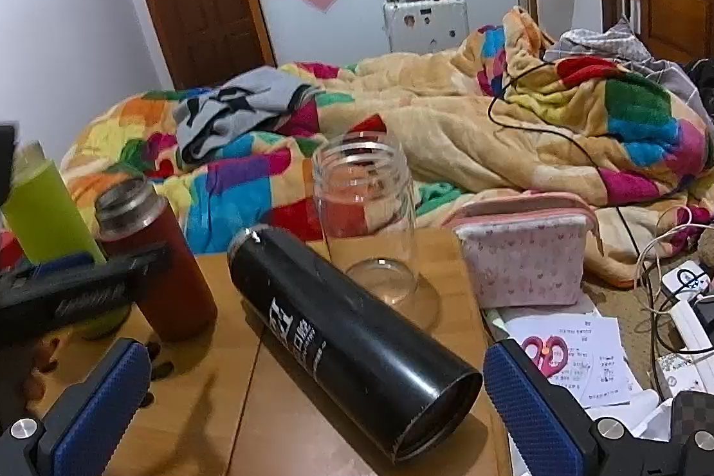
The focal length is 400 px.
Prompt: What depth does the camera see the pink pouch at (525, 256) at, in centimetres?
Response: 43.4 centimetres

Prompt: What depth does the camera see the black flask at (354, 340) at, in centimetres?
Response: 20.0 centimetres

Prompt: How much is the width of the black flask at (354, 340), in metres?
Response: 0.058 metres

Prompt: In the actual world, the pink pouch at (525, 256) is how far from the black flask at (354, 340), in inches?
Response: 13.1 inches

